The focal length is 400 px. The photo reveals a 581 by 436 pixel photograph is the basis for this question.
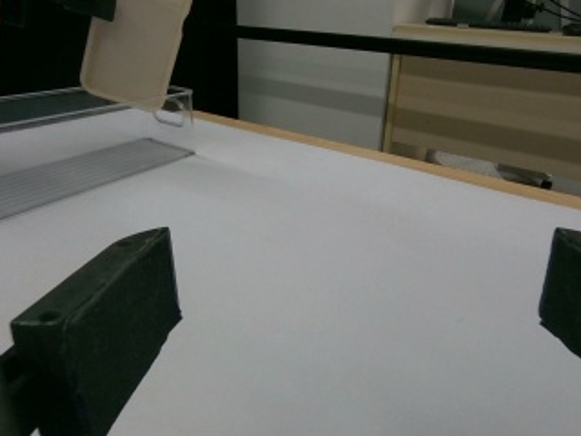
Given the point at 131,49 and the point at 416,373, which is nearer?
the point at 416,373

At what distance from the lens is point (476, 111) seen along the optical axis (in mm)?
1323

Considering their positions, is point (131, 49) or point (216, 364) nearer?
point (216, 364)

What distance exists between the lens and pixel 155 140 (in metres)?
0.476

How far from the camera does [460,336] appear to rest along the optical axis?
215 millimetres

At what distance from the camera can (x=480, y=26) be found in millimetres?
1379

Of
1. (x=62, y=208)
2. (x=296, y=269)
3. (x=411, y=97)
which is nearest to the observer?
(x=296, y=269)

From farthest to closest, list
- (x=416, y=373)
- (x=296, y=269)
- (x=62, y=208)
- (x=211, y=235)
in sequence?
1. (x=62, y=208)
2. (x=211, y=235)
3. (x=296, y=269)
4. (x=416, y=373)

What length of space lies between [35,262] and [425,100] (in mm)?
1392

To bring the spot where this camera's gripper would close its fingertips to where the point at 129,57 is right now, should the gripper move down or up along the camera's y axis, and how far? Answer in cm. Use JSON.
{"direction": "up", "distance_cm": 16.9}

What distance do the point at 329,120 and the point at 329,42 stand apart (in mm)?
467

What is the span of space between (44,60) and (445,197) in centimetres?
118.9

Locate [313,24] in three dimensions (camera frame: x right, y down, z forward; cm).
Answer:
(9.0, -74.5, 151.2)

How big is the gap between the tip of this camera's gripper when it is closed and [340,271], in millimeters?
165

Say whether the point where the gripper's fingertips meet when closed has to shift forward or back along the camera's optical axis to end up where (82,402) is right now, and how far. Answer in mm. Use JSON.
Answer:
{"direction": "back", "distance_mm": 48}

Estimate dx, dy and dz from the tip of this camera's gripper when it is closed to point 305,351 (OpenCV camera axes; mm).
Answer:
(-10, 64, 97)

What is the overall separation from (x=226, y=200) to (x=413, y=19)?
1.443 meters

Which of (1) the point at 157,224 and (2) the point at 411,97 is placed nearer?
(1) the point at 157,224

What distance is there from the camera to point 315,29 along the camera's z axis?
1.516 meters

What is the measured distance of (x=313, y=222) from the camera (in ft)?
1.096

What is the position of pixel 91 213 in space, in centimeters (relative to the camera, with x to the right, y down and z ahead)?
(-16.8, -0.4, 34.8)

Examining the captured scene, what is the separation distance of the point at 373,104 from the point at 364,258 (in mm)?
1333

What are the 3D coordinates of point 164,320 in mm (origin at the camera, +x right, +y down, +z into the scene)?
(-27, 22, 88)

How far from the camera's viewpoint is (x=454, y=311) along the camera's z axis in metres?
0.233

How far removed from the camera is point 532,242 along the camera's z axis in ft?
0.995

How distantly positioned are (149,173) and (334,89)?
1.274 metres

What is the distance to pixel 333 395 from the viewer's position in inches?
7.26
